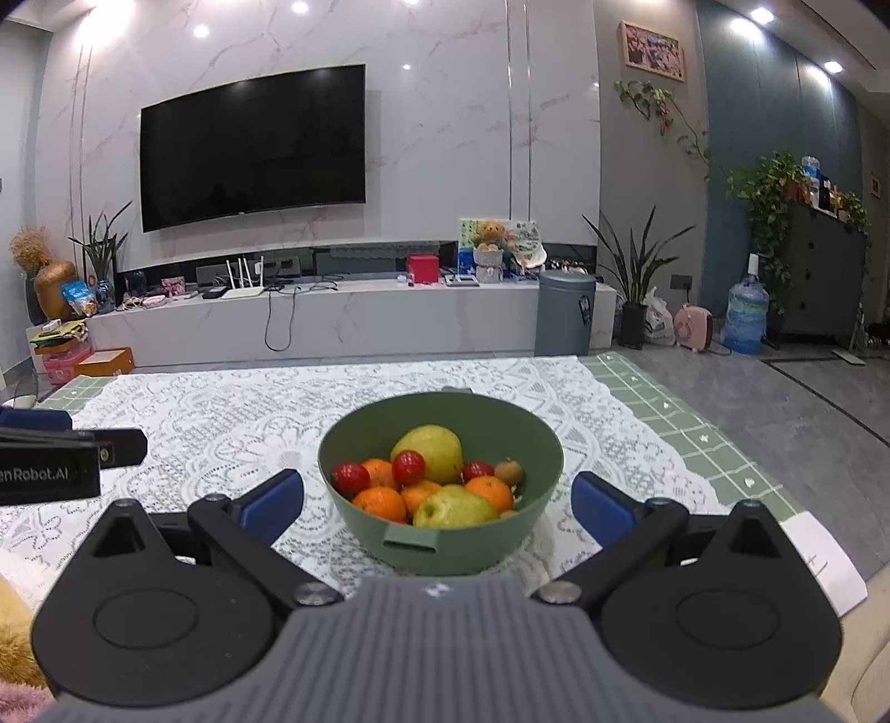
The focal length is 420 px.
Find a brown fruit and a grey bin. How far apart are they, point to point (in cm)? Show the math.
Brown fruit: at (511, 473), depth ~ 36.8 cm
Grey bin: at (567, 295), depth ~ 163.2 cm
Difference across the image ~ 61.9 cm
Depth difference = 163.2 - 36.8 = 126.4 cm
Distance = sqrt(difference across the image**2 + depth difference**2) = sqrt(61.9**2 + 126.4**2) = 140.7 cm
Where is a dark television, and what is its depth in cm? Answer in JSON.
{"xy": [273, 142], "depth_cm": 162.7}
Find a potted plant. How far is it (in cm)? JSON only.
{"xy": [634, 267], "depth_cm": 191.8}
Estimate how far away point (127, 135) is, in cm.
152.2
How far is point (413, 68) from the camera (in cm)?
161.4
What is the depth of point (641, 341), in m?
2.005
